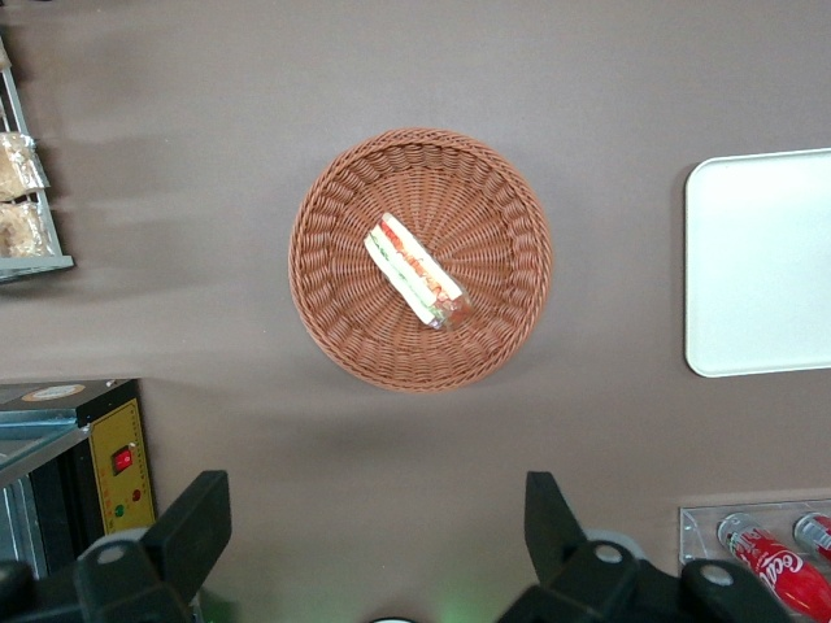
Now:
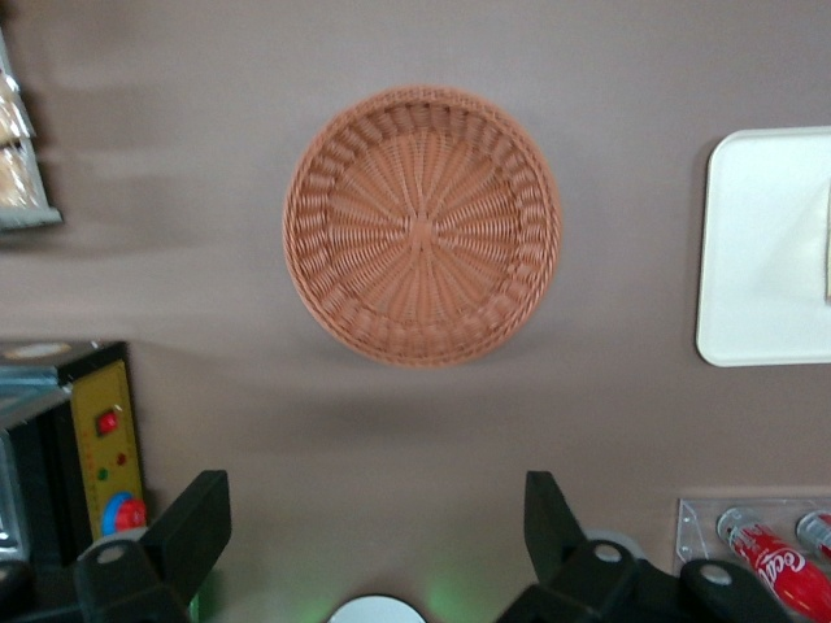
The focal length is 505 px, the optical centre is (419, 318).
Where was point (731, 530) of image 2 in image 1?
[731, 535]
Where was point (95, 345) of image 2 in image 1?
[109, 385]
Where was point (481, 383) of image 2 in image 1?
[482, 404]
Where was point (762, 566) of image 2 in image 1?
[763, 569]
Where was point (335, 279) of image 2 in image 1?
[339, 311]
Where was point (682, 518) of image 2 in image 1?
[683, 527]
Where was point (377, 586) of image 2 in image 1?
[390, 609]
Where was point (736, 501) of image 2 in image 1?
[735, 507]
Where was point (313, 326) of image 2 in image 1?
[319, 357]
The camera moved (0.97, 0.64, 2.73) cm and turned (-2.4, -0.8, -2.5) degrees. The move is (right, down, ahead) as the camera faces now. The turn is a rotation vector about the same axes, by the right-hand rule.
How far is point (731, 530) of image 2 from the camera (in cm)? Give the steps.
Same point in image 1: (731, 535)
Lens distortion: small
Corrected for the turn = (731, 535) rotated by (2.4, 0.8, 2.5) degrees = (726, 525)
Parallax in x = 726 - 731 = -5 px, too small to triangulate
Depth by eye ≈ 61.4 cm
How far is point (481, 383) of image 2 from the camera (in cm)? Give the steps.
Same point in image 1: (482, 404)
Lens distortion: small
Corrected for the turn = (482, 404) rotated by (2.4, 0.8, 2.5) degrees = (485, 385)
Parallax in x = 485 - 481 = 4 px, too small to triangulate
Depth by eye ≈ 61.7 cm
